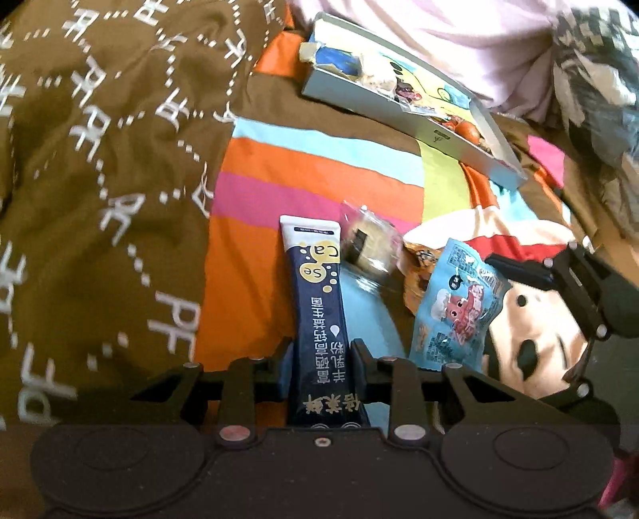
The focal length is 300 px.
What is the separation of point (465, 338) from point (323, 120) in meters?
0.236

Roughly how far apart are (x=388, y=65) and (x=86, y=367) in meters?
0.391

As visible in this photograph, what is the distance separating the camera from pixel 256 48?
0.234 meters

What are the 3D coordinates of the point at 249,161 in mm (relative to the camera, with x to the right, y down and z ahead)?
(-57, -89, 215)

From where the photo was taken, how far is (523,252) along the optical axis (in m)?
0.317

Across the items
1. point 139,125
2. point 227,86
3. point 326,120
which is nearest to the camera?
point 139,125

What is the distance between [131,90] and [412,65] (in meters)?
0.472

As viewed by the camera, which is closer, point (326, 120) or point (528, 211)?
point (326, 120)

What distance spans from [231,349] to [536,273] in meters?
0.190

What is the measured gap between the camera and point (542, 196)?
1.189 ft

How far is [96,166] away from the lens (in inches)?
4.88

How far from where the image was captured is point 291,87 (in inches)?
10.61

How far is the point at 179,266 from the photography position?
0.148 m

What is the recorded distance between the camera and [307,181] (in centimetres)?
23.2

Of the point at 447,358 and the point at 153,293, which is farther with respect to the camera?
the point at 447,358

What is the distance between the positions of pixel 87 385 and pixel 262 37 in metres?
0.328

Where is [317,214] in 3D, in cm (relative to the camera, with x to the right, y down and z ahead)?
(-0.4, -4.7, 22.7)

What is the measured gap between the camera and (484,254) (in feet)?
1.008

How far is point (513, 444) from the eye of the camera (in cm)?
4.8

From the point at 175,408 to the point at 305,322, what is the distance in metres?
0.088

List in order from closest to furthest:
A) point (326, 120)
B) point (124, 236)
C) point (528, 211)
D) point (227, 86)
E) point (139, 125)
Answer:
point (124, 236)
point (139, 125)
point (227, 86)
point (326, 120)
point (528, 211)

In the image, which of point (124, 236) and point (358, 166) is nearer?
point (124, 236)

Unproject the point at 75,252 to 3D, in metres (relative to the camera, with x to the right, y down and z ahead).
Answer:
(-0.114, -0.011, 0.103)
